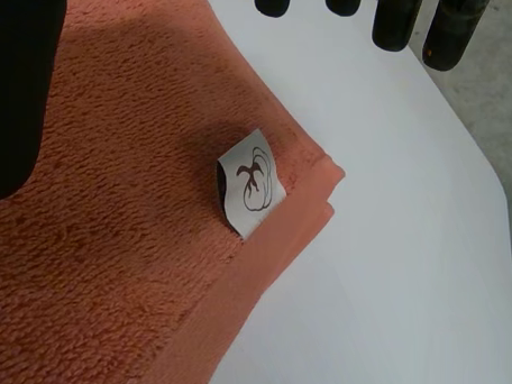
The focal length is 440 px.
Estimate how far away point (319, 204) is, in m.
0.223
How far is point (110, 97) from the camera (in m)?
0.157
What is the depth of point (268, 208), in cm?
18.8
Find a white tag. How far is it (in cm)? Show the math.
Location: (250, 184)
Endpoints: (235, 145), (260, 221)
Apparent span = sqrt((260 - 235)^2 + (221 - 145)^2) = 80 px
True span: about 3.2 cm
Depth = focal length * true span / apparent span = 440 * 3.2 / 80 = 17.6 cm
